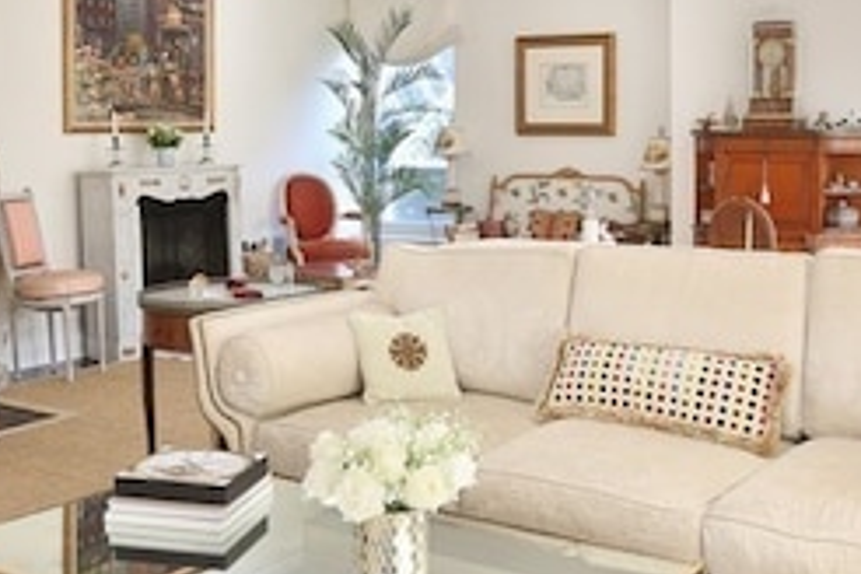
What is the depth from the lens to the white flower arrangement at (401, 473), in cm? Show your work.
Opposite edges: (303, 477), (477, 450)
True size across the line of sight ≈ 28.3 cm
Size in pixels = √((477 - 303)² + (477 - 450)²) = 176 px
Focal length ≈ 1250 px
Distance from the camera = focal length × true size / size in pixels = 1250 × 28.3 / 176 = 201.0 cm
